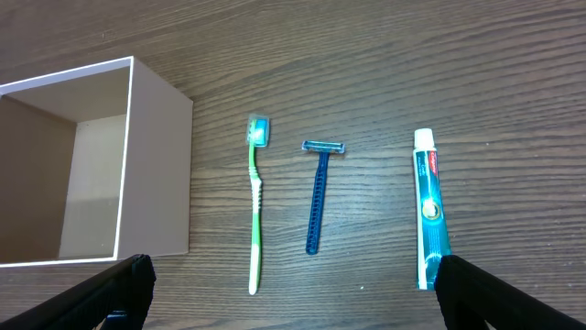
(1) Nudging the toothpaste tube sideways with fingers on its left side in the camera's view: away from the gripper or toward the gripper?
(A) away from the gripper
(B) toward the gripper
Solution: (A) away from the gripper
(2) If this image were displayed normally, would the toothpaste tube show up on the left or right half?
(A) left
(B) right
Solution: (B) right
